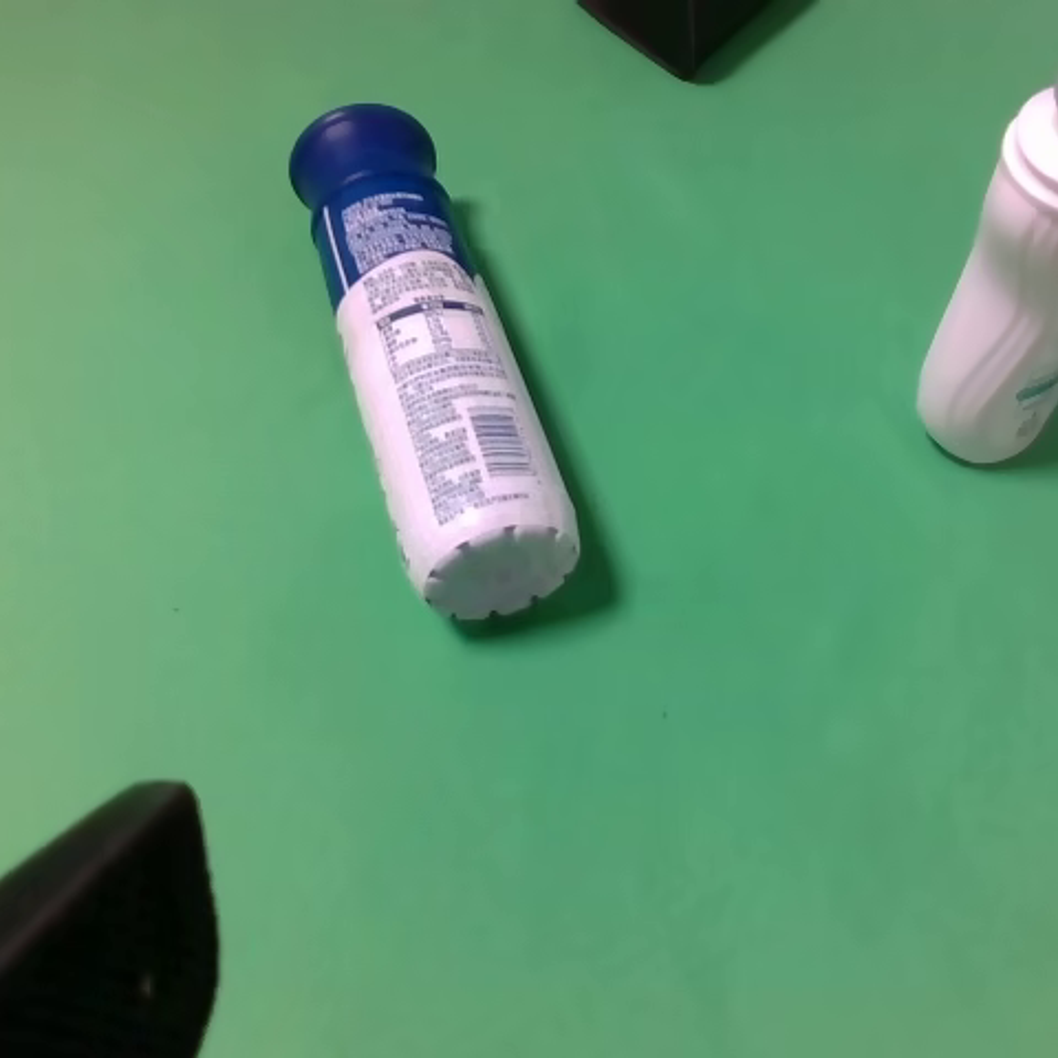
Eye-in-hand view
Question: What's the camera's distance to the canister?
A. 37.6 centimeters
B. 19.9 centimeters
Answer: A.

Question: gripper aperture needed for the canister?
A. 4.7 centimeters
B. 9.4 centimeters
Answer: A.

